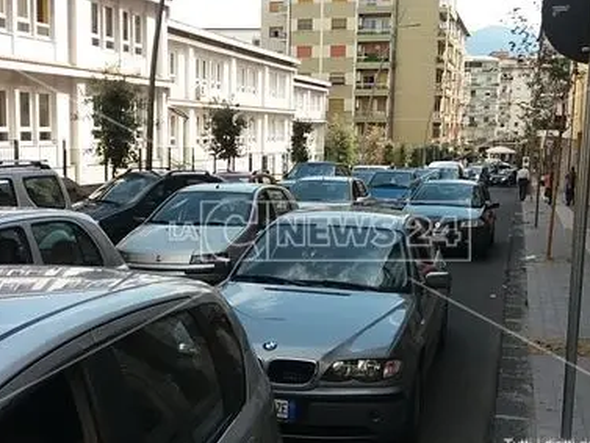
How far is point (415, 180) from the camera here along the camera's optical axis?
82.0ft

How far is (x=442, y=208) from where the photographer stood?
52.3 feet

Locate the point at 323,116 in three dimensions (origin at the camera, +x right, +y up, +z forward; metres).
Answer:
(2.49, 9.21, 69.52)

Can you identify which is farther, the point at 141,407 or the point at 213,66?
the point at 213,66

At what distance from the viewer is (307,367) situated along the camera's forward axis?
498cm

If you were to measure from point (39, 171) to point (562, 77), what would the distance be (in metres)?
13.5

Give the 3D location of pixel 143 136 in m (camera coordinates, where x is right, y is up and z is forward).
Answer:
(-4.73, 2.63, 24.83)

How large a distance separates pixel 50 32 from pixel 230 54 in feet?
63.2

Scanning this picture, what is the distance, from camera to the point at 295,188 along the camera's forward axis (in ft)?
56.2

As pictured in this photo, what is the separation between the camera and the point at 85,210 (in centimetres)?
1422

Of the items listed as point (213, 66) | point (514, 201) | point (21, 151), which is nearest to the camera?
point (21, 151)

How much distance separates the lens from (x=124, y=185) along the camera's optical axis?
15684 millimetres

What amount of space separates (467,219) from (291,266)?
9.24 metres

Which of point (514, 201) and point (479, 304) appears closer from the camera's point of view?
point (479, 304)

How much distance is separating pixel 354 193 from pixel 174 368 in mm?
14698

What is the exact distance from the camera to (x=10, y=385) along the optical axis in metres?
1.69

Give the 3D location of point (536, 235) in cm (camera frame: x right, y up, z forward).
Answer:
(613, -36, 1991)

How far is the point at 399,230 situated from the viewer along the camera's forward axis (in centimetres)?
704

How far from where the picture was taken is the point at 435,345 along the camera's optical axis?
681 cm

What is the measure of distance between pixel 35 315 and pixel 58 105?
2800 centimetres

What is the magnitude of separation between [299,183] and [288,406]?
12.6 m

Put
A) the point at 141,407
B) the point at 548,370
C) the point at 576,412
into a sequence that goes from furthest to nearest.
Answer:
the point at 548,370 → the point at 576,412 → the point at 141,407

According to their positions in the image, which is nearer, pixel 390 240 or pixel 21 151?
pixel 390 240
